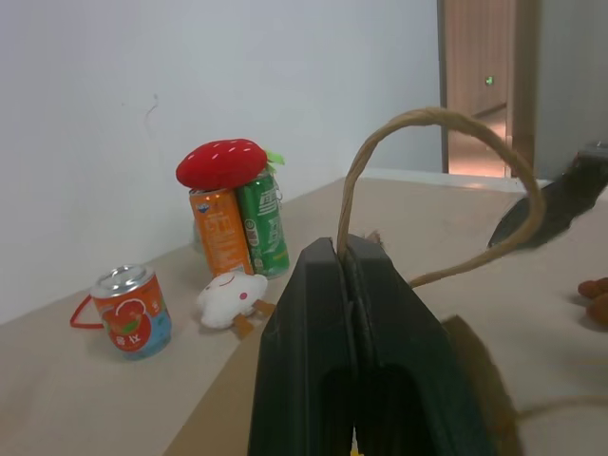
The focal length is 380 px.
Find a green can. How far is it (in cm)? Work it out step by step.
Location: (258, 201)
Opposite edges: (254, 179), (273, 276)
Apparent span = √((273 − 254)² + (276 − 179)²) = 99 px
Physical span ≈ 13.6 cm
Depth = focal length × physical span / apparent span = 380 × 13.6 / 99 = 52.2 cm
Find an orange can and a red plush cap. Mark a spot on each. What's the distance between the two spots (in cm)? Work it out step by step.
Orange can: pixel (214, 208), depth ≈ 47.2 cm
Red plush cap: pixel (226, 163), depth ≈ 45.8 cm
Difference in the image plane ≈ 5.7 cm
Depth difference = 47.2 − 45.8 = 1.4 cm
Straight-line distance = √(difference in the image plane² + depth difference²) = √(5.7² + 1.4²) = 5.9 cm
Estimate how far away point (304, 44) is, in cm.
82.5
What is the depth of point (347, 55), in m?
0.908
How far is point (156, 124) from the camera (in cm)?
63.8
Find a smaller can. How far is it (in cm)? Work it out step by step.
Location: (127, 296)
Opposite edges: (117, 269), (151, 354)
Apparent span = √((151 − 117)² + (354 − 269)²) = 92 px
Physical span ≈ 10.2 cm
Depth = focal length × physical span / apparent span = 380 × 10.2 / 92 = 42.1 cm
